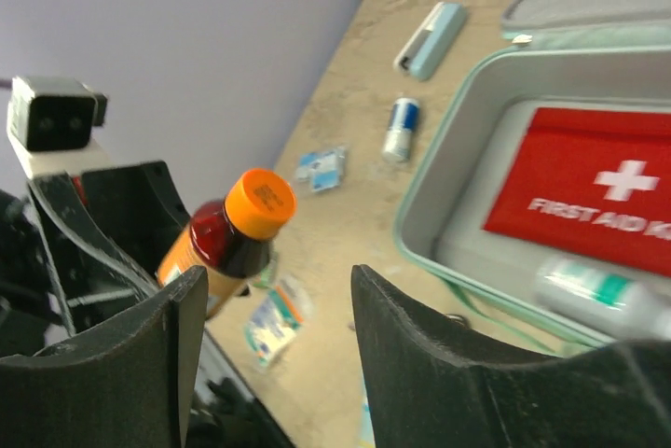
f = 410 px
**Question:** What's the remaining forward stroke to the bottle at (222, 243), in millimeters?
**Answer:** It's 27 mm.

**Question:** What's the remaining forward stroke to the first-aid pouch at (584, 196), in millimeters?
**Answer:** It's 157 mm.

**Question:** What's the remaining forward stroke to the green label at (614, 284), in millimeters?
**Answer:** It's 70 mm.

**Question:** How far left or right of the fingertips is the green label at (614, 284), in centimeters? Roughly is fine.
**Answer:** 24 cm to the right or so.

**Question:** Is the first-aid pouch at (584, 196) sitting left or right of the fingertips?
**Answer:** right

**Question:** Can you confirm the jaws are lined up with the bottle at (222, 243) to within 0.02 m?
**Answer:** no

